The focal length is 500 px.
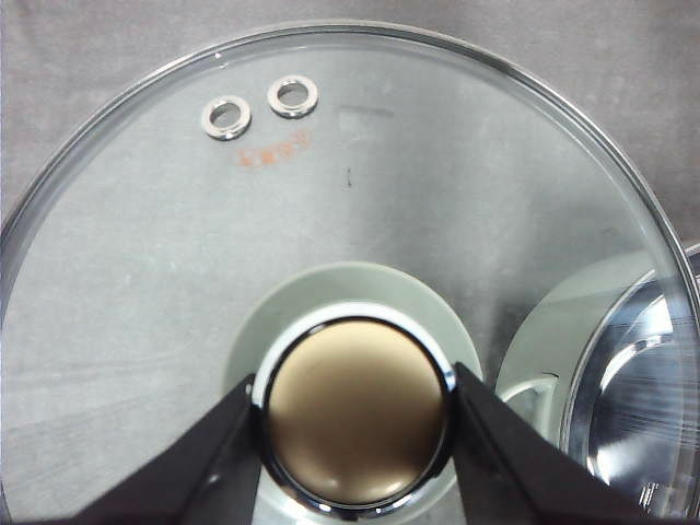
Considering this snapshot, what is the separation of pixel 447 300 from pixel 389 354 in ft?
0.945

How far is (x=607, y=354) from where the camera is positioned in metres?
0.253

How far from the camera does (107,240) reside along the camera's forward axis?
40.0 cm

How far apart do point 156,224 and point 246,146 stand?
9.7 cm

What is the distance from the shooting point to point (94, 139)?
0.160m

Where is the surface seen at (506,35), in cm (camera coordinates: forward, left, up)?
(42.4, -12.1, 19.2)

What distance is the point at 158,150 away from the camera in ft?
1.351

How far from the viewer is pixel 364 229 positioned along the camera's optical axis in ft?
1.311

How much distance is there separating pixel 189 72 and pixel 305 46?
3.9cm

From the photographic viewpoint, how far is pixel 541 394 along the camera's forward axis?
0.849 ft

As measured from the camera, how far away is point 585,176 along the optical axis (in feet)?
1.324

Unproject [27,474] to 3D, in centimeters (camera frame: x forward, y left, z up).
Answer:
(37.1, 25.1, -15.9)

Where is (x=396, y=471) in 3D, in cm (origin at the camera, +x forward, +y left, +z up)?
(10.6, -0.7, -4.5)

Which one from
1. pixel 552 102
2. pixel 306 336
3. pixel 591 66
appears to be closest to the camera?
pixel 306 336

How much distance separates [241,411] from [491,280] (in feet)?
1.039

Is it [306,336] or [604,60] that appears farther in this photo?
[604,60]

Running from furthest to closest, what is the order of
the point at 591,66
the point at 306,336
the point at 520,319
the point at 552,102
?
the point at 591,66
the point at 520,319
the point at 552,102
the point at 306,336

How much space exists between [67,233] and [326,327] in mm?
374

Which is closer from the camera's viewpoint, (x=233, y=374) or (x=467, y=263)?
(x=233, y=374)

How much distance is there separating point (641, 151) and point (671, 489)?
12.50 inches

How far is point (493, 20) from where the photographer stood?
427 mm

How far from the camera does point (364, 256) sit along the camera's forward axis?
0.396 meters

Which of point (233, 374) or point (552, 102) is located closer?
point (233, 374)
